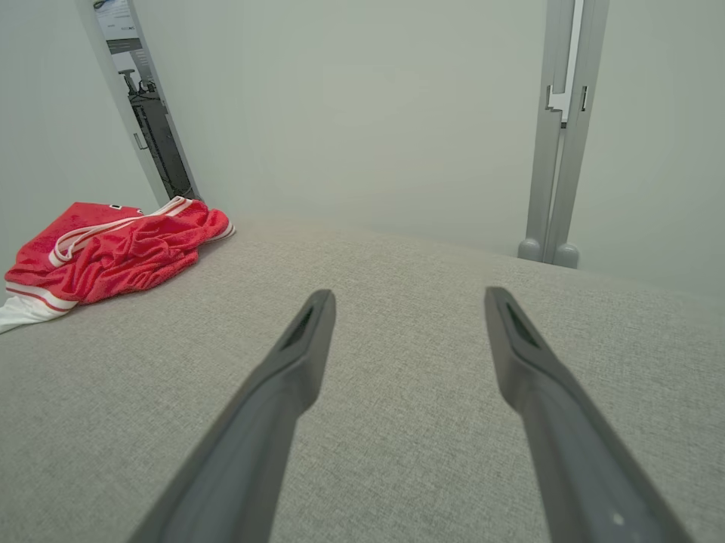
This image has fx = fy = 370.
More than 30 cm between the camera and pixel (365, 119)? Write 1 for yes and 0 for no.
1
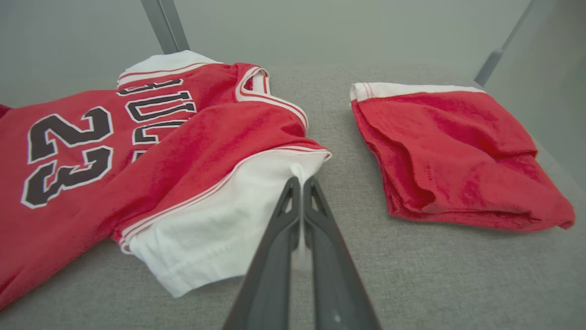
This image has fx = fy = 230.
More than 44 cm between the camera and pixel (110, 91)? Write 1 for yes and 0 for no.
0
